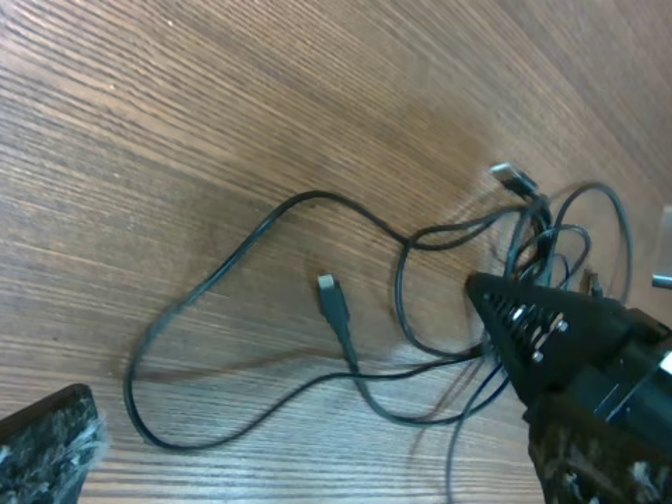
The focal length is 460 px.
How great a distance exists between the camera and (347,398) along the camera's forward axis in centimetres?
26.1

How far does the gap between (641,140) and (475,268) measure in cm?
20.3

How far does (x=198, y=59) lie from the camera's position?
6.91 inches

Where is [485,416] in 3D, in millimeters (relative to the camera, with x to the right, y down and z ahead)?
(111, 123, 342)

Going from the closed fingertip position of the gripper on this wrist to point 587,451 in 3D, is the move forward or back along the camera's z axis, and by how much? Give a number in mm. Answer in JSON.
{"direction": "back", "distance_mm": 17}

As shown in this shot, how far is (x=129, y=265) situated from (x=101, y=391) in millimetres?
55

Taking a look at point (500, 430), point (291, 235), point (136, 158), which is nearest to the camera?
point (136, 158)

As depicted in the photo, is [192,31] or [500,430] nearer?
[192,31]

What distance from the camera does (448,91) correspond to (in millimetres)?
250

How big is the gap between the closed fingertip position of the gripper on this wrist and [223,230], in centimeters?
12.0

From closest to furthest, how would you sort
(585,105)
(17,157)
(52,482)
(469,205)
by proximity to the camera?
(52,482) → (17,157) → (469,205) → (585,105)

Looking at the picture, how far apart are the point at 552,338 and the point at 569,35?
0.197 m

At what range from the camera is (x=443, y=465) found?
1.072 ft

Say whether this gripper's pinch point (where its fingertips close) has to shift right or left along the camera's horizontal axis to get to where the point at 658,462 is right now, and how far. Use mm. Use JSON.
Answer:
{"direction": "right", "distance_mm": 51}

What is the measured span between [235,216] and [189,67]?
0.205ft

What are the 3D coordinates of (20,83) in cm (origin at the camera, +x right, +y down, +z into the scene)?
(-10.5, -5.6, 14.6)

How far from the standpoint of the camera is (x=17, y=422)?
0.233ft

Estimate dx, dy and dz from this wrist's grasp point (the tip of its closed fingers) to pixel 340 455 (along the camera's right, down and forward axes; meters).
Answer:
(0.007, 0.086, 0.172)

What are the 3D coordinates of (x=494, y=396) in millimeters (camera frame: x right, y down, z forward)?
(119, 109, 343)

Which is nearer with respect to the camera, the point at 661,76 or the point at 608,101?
the point at 608,101

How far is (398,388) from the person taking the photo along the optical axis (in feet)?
0.925

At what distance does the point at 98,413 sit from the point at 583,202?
345 millimetres

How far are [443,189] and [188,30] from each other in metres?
0.158

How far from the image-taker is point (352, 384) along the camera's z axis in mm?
259

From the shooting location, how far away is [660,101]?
0.375m

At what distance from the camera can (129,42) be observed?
16.1 cm

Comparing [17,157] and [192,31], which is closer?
[17,157]
